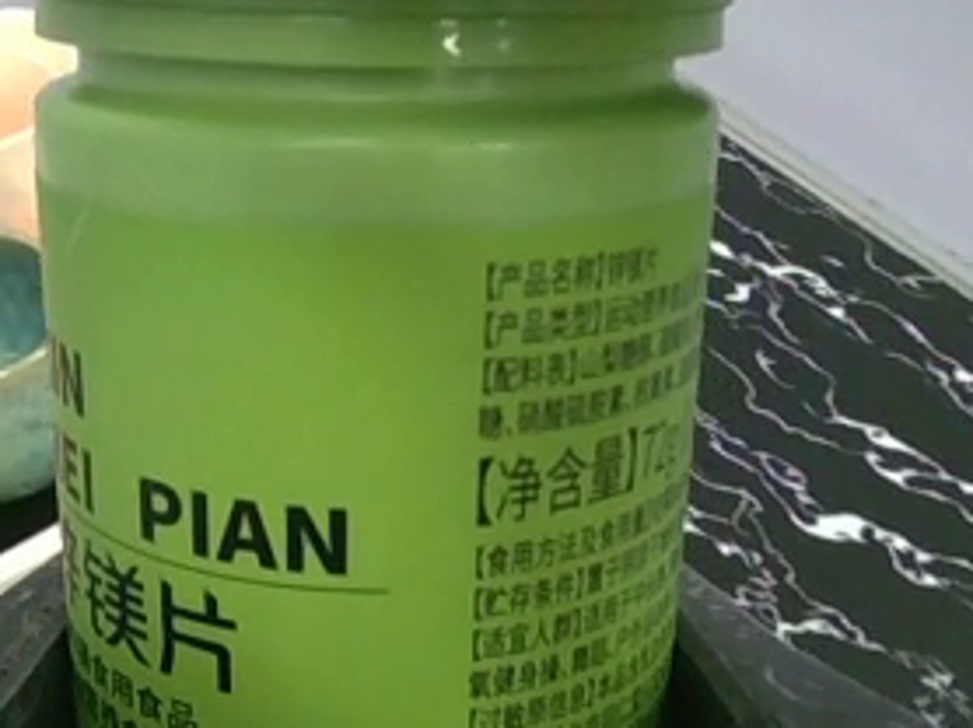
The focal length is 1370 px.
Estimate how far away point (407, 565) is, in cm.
8.7
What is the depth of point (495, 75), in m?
0.08
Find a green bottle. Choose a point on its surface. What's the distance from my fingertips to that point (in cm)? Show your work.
Where the fingertips would meet: at (372, 561), depth ≈ 14.9 cm
Green bottle: at (379, 211), depth ≈ 7.9 cm
Ahead = object depth - fingertip depth = 7.9 - 14.9 = -7.0 cm
Right of the fingertips ≈ 0.1 cm
Down from the fingertips ≈ -2.9 cm
Distance = √(ahead² + right² + down²) = √((-7.0)² + 0.1² + (-2.9)²) = 7.6 cm
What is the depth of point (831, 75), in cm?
82.0
